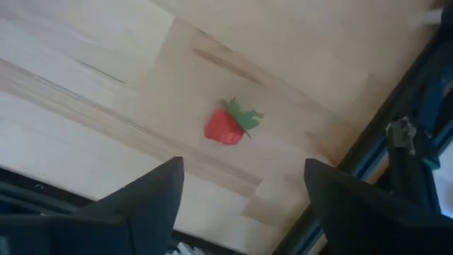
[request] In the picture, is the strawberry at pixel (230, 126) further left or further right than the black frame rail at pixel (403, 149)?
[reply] left
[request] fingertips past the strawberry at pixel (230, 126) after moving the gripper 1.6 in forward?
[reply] No.
